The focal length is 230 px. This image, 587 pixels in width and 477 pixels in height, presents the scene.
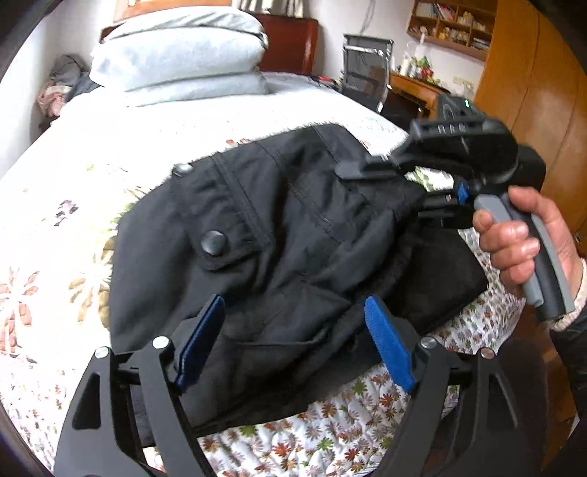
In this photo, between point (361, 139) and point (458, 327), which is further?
point (361, 139)

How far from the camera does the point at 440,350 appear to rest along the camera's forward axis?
0.063 m

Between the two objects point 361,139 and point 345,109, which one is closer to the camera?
point 361,139

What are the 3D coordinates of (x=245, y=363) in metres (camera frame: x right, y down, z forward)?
(-0.031, 0.077, 0.126)

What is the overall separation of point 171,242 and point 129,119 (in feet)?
2.494

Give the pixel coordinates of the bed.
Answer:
(66, 205)

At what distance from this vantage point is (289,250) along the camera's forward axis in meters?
0.164

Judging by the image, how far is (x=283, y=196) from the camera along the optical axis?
18.0 centimetres

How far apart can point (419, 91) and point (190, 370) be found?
220.3cm

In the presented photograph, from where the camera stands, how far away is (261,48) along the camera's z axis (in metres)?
0.603

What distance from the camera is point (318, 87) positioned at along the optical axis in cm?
115.0

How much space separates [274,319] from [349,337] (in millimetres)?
52

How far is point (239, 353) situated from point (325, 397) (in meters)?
0.087

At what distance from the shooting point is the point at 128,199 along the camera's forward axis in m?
0.300

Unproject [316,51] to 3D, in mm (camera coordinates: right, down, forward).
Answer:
(187, -1708, 1490)

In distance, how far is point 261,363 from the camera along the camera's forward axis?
0.418 feet

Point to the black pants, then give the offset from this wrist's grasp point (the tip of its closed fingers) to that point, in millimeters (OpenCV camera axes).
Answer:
(293, 239), offset (-1, -37, 37)

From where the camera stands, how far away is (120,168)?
0.351 m

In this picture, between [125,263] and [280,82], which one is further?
[280,82]
